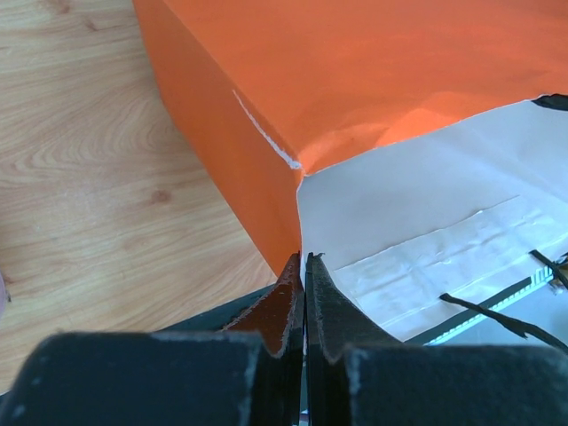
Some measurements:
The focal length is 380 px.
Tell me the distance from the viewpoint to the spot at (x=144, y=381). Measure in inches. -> Maybe 1.3 in.
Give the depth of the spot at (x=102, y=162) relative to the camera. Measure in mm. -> Approximately 323 mm.
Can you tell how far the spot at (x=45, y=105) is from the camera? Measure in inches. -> 12.0 in or so.
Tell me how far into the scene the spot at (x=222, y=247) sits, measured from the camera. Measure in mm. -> Its depth is about 366 mm.
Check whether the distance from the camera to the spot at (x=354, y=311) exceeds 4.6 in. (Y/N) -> N
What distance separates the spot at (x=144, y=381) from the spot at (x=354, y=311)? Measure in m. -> My estimate is 0.065 m.
